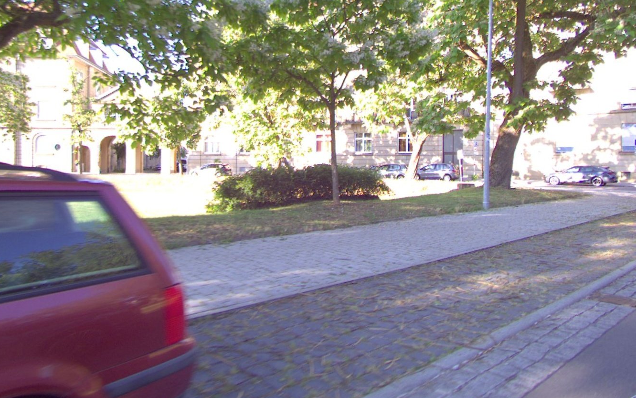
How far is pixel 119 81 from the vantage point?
9641mm

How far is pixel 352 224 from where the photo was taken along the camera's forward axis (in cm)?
1033

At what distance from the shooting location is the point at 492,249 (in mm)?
8633

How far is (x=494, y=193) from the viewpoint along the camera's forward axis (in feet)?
57.0

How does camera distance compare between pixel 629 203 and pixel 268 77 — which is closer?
pixel 268 77

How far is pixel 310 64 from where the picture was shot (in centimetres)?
1160

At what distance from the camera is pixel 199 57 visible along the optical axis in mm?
7718

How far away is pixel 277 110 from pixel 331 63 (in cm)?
2109

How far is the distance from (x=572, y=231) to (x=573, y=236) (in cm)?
87

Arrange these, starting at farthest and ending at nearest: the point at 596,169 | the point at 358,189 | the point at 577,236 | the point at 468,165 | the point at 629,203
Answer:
the point at 468,165 → the point at 596,169 → the point at 629,203 → the point at 358,189 → the point at 577,236

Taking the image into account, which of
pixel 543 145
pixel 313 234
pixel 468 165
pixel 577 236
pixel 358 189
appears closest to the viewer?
pixel 313 234

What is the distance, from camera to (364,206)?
12179 millimetres

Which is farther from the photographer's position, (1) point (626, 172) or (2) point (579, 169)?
(1) point (626, 172)

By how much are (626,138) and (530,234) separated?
3589cm

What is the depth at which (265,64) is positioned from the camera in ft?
35.6

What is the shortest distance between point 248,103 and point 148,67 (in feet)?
78.8

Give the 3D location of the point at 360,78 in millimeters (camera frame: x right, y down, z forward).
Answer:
(876, -2431, 9900)

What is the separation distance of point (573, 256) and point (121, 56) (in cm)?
867

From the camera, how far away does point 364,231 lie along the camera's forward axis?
9.44 metres

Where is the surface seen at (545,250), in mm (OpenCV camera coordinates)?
(3866, 823, 8742)

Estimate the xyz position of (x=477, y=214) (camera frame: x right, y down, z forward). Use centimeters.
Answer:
(403, 35, 1275)

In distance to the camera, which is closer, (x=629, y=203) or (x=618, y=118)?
(x=629, y=203)

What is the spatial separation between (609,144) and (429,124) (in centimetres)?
2892
